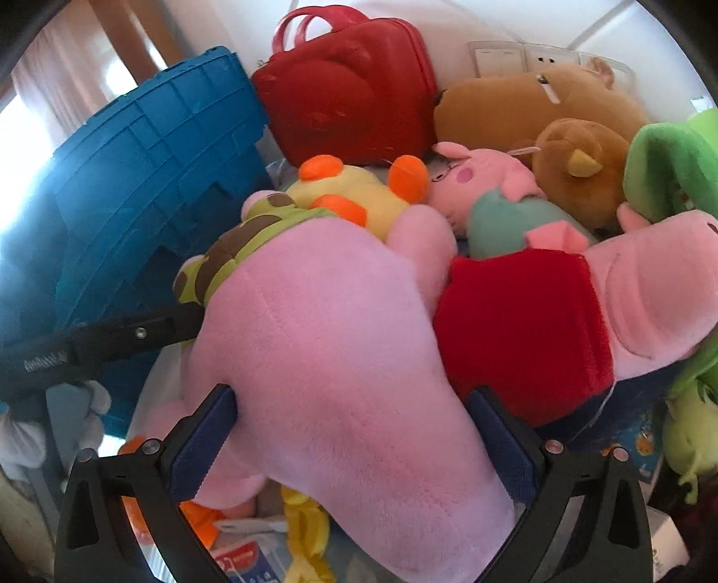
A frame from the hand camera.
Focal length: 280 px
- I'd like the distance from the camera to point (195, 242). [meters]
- About 0.308 meters from the camera.
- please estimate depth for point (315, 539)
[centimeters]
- Somewhere near 12.1 centimeters.
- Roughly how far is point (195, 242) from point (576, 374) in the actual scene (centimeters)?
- ~38.6 centimeters
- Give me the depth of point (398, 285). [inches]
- About 4.8 inches.
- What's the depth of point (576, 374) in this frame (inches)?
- Looks like 3.3 inches.
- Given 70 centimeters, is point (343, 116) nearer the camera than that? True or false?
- True
